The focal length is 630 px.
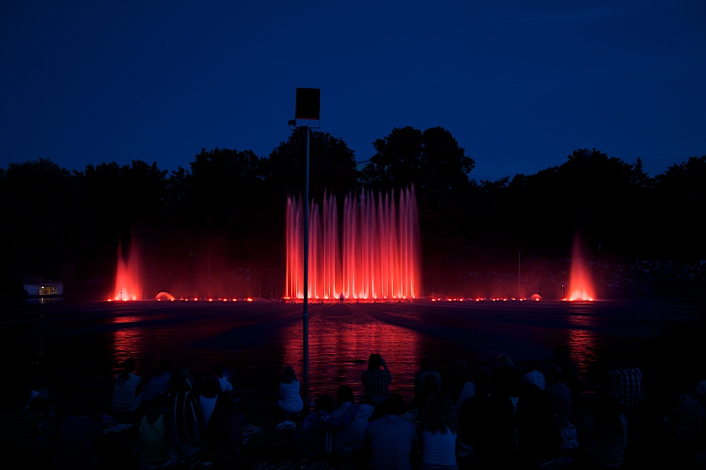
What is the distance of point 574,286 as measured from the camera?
7312cm

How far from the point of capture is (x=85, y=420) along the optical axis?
25.5ft

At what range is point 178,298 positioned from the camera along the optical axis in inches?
3017

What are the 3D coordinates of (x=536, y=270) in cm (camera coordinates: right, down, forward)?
(2299, 446, 7850)

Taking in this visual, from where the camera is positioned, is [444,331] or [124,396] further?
[444,331]

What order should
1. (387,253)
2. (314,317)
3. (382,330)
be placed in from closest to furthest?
(382,330)
(314,317)
(387,253)

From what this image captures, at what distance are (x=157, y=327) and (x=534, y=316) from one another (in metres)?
21.5

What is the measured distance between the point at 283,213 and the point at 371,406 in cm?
6657

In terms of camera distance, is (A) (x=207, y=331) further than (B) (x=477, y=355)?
Yes

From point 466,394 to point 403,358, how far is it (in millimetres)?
9199

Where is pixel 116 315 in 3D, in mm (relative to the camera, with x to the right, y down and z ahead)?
(-15134, 5192, 40062)

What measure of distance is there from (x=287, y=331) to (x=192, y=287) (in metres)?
54.5

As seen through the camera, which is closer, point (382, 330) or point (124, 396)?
point (124, 396)

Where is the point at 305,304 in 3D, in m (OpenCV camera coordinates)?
(-0.87, 1.28, 11.48)

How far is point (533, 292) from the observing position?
7494 centimetres

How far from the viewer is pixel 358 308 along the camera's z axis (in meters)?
44.4

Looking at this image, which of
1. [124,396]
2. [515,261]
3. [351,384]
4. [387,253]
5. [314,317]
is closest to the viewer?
[124,396]

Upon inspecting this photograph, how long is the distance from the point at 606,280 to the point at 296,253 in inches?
1545

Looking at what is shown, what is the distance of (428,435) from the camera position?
7316 millimetres

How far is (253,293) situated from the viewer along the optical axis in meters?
77.6

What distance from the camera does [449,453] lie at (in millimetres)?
7277

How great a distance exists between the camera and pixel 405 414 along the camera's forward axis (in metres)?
10.6

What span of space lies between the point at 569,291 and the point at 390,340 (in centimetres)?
5547
